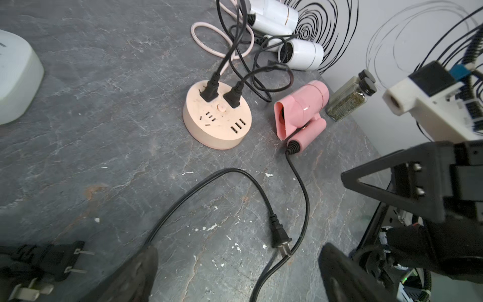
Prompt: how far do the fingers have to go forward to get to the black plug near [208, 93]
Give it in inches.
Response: 7.9 inches

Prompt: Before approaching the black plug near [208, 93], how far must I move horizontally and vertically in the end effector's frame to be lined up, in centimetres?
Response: left by 4.6 centimetres; up by 4.8 centimetres

